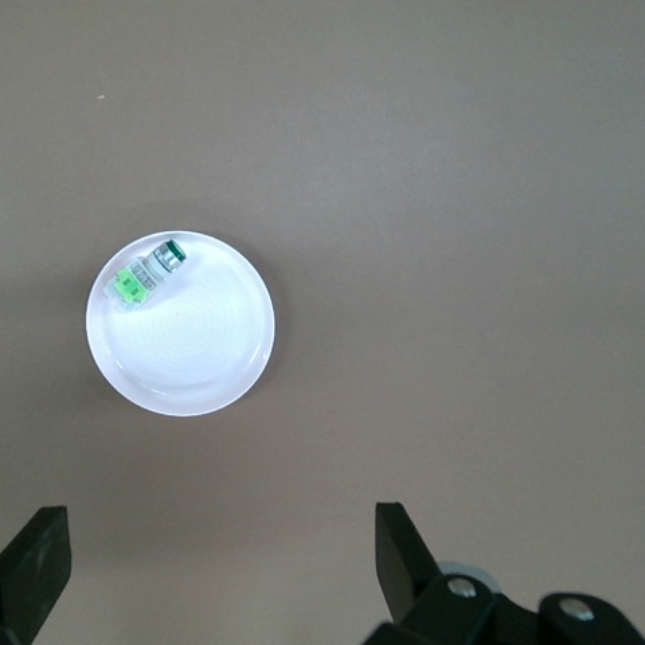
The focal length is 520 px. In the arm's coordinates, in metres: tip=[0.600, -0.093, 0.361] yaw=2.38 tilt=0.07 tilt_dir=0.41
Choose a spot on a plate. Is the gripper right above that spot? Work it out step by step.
Plate: at (187, 352)
Where the gripper would land: (253, 318)
Offset right in the picture ~ -0.066 m
Offset up in the picture ~ -0.035 m
Picture right, in the arm's axes = (cos(yaw), sin(yaw)) = (cos(2.38), sin(2.38)) = (-0.724, 0.690)
Picture up, in the arm's axes = (-sin(yaw), cos(yaw)) = (-0.690, -0.724)
Move = offset right * picture right + offset up * picture up = -0.066 * (-0.724, 0.690) + (-0.035) * (-0.690, -0.724) = (0.072, -0.020) m
New position = tip + move = (0.600, -0.093) + (0.072, -0.020) = (0.672, -0.113) m
Distance to move = sqrt(0.072**2 + (-0.020)**2) = 0.075 m
Lined up (within 0.02 m)? 0.075 >= 0.02, so no
